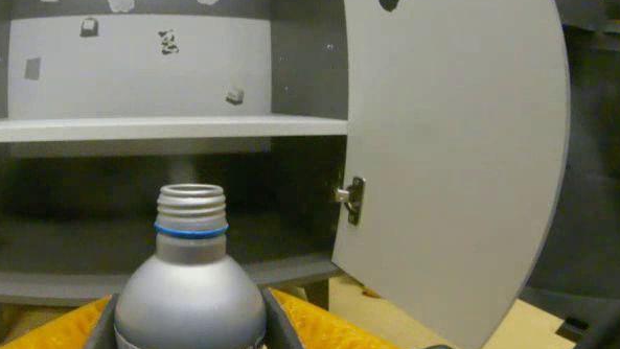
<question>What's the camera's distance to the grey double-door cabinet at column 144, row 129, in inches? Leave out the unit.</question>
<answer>10.5</answer>
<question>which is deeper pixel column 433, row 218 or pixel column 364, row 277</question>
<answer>pixel column 364, row 277</answer>
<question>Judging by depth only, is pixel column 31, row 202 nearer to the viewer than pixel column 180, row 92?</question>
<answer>yes</answer>
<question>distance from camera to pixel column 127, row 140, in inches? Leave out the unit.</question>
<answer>18.3</answer>
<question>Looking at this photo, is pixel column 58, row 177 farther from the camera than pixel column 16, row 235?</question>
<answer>yes</answer>
